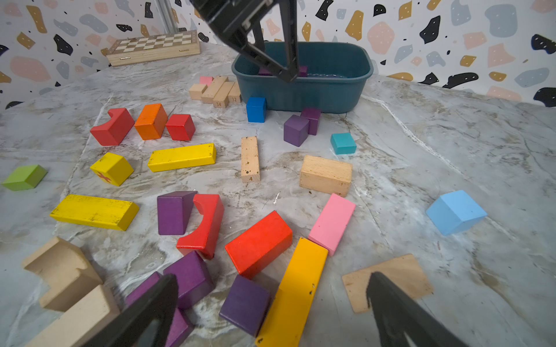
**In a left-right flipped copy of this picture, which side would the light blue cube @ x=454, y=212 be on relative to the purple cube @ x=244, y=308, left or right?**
left

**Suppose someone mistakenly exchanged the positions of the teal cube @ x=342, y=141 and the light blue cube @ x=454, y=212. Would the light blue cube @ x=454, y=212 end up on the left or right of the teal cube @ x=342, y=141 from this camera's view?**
left

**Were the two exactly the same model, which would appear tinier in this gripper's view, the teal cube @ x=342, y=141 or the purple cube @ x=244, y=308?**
the teal cube

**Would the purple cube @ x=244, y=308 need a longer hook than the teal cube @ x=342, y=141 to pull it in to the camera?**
no

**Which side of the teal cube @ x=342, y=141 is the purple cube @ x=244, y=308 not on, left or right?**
right

